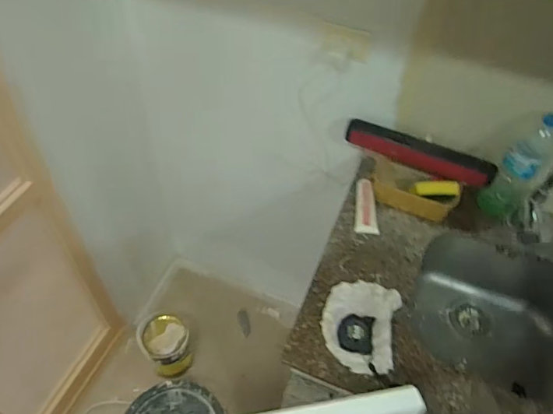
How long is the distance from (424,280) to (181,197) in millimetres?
1008

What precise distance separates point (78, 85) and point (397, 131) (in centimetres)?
98.9

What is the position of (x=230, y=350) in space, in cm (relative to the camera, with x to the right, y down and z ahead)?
(-19.1, 60.1, 186.7)

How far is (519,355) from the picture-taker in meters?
1.09

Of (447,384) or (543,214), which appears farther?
(543,214)

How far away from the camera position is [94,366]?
5.716 ft

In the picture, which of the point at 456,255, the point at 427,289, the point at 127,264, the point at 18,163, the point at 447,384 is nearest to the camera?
the point at 447,384

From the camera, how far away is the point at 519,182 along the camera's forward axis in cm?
100.9

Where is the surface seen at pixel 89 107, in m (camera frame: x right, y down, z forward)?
(-0.614, -0.326, 1.464)

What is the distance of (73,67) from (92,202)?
503 millimetres

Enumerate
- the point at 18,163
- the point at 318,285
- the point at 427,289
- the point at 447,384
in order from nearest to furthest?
the point at 447,384 < the point at 318,285 < the point at 18,163 < the point at 427,289

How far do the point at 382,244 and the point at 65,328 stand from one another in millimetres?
1220

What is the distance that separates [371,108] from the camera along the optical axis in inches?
41.82

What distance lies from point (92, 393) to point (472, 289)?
145.4cm

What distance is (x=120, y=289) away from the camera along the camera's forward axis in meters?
1.80

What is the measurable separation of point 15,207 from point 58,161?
477 mm

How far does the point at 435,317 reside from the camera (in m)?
1.17

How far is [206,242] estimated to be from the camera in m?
1.91

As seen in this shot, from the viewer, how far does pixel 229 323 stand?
1.90 metres

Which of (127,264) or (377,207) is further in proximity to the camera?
(127,264)

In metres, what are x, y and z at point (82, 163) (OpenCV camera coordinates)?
(-0.674, -0.153, 1.555)

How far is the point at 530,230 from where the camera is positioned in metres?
0.98

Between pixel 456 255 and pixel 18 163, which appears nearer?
pixel 18 163
